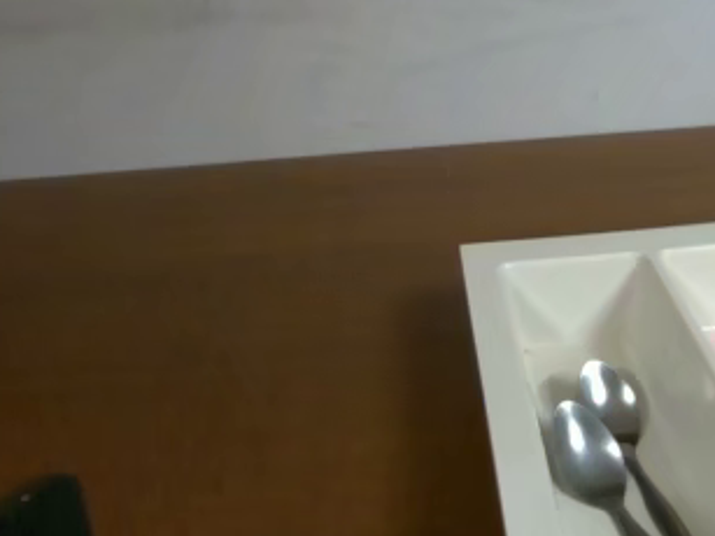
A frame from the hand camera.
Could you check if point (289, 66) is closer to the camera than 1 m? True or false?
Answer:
True.
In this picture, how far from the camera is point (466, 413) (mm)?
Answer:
About 350 mm from the camera.
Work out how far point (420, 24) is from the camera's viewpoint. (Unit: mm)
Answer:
About 568 mm.
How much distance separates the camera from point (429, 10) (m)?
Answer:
Estimated at 0.56 m.
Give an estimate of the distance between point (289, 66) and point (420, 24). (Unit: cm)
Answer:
That's roughly 11 cm.
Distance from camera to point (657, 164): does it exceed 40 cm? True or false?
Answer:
True.
